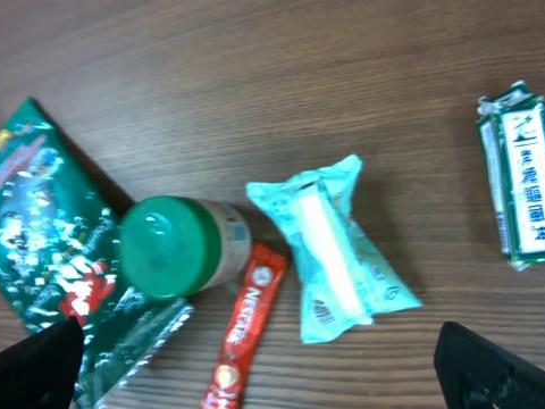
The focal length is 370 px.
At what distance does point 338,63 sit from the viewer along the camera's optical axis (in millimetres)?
286

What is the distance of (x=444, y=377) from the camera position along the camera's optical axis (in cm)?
9.2

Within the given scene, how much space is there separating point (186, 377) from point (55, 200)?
7.73 inches

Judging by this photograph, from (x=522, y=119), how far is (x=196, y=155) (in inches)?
9.21

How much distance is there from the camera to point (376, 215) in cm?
27.0

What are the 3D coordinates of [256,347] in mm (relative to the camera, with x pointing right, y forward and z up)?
(-13, 284, -110)

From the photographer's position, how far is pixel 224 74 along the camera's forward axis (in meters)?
0.32

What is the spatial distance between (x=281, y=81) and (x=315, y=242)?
0.463 feet

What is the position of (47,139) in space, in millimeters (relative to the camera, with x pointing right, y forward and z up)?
(-222, 352, 64)

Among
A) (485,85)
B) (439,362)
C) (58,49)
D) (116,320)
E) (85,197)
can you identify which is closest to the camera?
(439,362)

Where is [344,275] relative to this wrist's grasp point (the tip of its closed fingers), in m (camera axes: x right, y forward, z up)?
(0.048, 0.135, -0.009)

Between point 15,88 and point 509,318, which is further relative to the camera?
point 15,88

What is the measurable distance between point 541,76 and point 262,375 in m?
0.29

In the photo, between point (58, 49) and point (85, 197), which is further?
point (58, 49)

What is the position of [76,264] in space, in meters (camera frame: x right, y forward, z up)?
(-0.166, 0.305, -0.050)

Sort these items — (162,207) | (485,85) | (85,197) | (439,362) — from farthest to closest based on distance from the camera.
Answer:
(85,197), (485,85), (162,207), (439,362)

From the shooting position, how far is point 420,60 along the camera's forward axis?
0.879ft

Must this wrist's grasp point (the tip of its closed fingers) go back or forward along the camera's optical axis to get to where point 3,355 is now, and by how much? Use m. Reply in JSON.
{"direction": "back", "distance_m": 0.026}

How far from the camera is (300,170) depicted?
28.9cm

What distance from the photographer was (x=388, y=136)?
0.891 ft

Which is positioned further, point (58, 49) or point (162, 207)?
point (58, 49)

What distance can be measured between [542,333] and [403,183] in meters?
0.13

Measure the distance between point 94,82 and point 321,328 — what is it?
31.3cm

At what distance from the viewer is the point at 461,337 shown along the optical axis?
0.09 m

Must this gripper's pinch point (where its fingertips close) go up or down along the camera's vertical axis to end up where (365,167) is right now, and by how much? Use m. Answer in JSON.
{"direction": "up", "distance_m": 0.062}

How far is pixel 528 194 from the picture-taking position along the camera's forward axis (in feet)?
0.72

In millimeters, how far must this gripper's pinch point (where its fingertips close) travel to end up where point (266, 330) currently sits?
205
